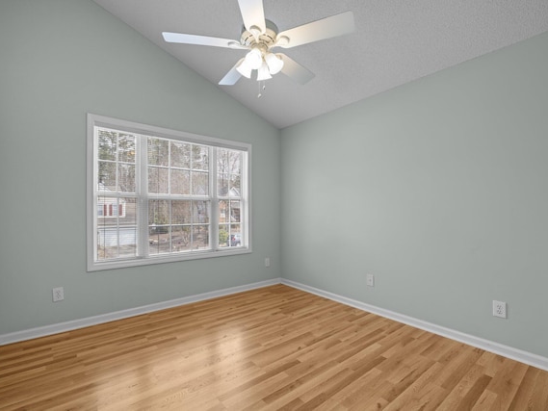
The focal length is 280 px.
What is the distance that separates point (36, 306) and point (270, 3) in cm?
345

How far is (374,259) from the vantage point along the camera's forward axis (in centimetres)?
329

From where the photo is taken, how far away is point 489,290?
96.8 inches

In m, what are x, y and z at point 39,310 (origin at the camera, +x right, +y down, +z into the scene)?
(-2.18, 0.97, 2.57)

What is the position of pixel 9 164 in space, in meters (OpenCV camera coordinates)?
(-2.34, -0.37, 2.44)

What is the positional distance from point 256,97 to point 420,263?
111 inches

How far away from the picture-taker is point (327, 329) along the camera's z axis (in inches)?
110

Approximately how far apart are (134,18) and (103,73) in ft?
2.32

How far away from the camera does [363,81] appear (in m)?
3.09

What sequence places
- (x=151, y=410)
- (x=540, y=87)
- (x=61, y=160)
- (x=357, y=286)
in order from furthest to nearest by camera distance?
(x=357, y=286) → (x=61, y=160) → (x=540, y=87) → (x=151, y=410)

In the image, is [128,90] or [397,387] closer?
[397,387]

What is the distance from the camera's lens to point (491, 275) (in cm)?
245

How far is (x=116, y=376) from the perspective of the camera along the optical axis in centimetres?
197

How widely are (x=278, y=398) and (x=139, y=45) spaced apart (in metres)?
3.72

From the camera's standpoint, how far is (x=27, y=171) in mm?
2520

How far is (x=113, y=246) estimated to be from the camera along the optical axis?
3.06 metres

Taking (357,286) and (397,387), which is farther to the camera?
(357,286)

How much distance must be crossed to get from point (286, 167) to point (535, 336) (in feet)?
10.7

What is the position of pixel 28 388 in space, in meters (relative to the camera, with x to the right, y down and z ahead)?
(-1.62, 1.21, 1.82)

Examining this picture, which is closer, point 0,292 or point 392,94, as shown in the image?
point 0,292

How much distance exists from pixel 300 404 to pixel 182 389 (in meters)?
0.77

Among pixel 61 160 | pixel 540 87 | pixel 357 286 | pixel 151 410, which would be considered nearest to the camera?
pixel 151 410

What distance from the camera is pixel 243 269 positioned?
13.4 ft
